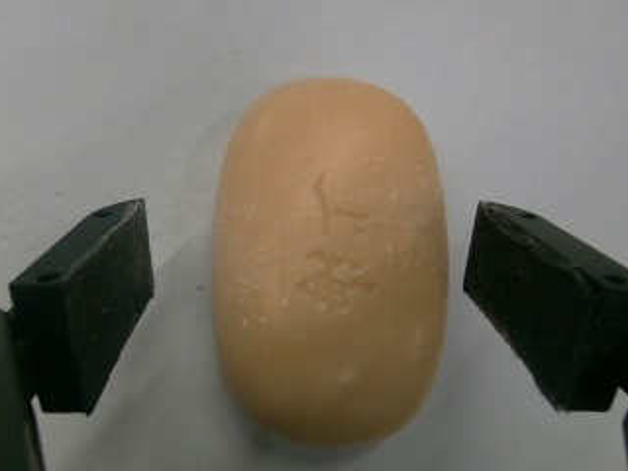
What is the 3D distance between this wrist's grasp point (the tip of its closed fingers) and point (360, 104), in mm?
32

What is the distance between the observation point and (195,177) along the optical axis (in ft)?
0.41

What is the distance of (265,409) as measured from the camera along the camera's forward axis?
9.7cm

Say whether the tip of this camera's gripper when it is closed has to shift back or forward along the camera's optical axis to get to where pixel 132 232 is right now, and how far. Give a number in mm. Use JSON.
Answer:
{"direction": "back", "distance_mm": 19}

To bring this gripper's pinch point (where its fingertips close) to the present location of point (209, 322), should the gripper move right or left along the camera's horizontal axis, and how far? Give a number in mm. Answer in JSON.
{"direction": "left", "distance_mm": 26}

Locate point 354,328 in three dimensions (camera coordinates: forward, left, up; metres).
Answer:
(0.096, -0.009, -0.021)

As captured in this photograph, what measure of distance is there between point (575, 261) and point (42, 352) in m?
0.09

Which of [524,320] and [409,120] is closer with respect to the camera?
[524,320]

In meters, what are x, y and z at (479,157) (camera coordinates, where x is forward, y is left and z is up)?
(0.135, -0.051, 0.024)

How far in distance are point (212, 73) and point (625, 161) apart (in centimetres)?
13.1

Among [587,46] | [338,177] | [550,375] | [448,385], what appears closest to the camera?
[550,375]

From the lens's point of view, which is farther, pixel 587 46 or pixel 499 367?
pixel 587 46

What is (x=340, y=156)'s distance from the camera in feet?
0.34

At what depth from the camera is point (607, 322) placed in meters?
0.07

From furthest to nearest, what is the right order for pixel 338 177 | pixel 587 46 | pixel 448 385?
pixel 587 46, pixel 448 385, pixel 338 177

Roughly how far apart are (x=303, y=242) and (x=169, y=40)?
3.26 inches

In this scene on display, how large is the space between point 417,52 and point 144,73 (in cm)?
8.6

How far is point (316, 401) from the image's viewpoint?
95 mm

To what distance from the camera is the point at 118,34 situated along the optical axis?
12.9cm

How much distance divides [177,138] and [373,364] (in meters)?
0.09

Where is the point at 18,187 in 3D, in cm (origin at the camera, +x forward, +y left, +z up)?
(11.8, 8.6, 1.4)

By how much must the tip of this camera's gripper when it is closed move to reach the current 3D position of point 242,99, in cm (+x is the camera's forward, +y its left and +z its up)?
(2.2, 1.9, 3.7)

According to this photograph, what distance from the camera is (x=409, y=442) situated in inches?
4.65

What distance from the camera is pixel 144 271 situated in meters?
0.10

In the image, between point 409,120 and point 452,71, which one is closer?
point 409,120

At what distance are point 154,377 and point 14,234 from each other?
0.189ft

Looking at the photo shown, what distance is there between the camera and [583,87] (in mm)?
142
